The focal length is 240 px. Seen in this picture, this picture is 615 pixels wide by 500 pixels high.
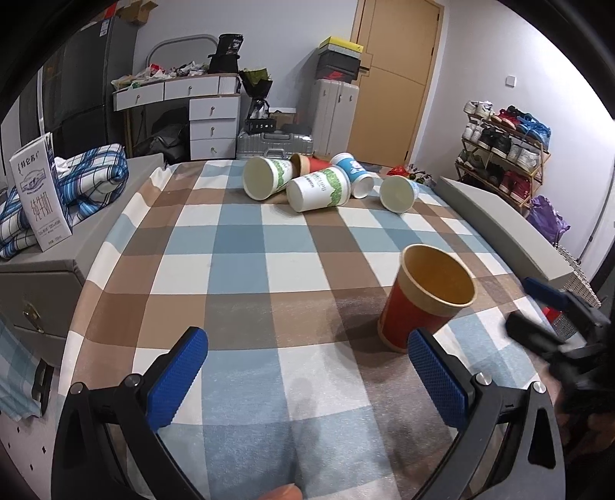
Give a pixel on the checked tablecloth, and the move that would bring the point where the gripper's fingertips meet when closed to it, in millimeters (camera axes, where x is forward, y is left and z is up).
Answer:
[246,269], offset (117, 65, 27)

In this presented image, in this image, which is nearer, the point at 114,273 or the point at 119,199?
the point at 114,273

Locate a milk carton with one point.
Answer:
[39, 200]

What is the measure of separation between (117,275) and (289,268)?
7.95 inches

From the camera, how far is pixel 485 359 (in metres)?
0.195

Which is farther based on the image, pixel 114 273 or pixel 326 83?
pixel 326 83

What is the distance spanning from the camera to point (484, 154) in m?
1.210

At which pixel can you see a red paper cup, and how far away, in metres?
(427,298), 0.143 metres

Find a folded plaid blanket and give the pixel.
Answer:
(92, 177)

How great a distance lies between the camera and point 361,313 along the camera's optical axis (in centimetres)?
22.6

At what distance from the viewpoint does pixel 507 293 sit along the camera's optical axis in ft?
0.958

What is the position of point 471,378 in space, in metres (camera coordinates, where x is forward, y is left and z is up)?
(0.063, -0.059, -0.042)

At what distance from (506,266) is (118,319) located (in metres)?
0.620

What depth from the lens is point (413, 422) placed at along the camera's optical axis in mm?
145

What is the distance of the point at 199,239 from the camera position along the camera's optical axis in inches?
10.77

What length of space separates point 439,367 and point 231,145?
1.704 metres

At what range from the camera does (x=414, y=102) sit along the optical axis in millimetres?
1765

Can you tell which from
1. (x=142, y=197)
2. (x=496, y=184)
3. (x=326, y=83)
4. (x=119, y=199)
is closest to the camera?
(x=119, y=199)

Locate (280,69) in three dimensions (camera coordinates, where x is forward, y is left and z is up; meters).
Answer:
(1.453, 0.226, 1.580)

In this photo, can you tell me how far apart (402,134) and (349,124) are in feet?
2.945

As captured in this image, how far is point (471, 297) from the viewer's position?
150 millimetres
